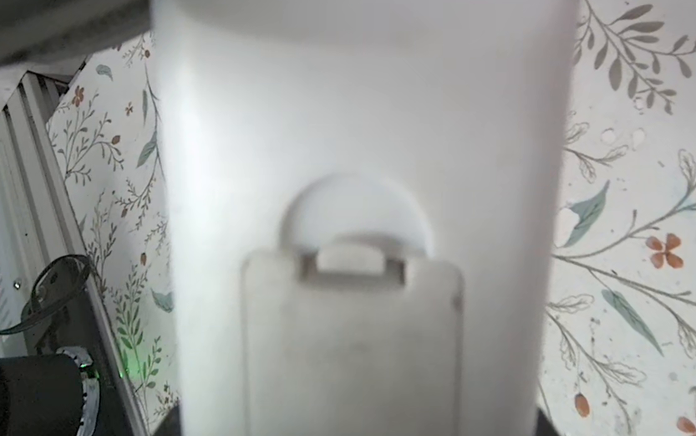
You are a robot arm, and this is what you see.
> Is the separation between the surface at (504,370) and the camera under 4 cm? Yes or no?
no
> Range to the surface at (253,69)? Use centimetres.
Depth: 5.6 cm.
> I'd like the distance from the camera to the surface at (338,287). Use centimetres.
Somewhere near 6.4 cm.
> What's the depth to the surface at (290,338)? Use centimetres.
6.7 cm from the camera.
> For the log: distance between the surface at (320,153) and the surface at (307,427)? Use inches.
~1.2 in
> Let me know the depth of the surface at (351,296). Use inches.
2.5 in from the camera.
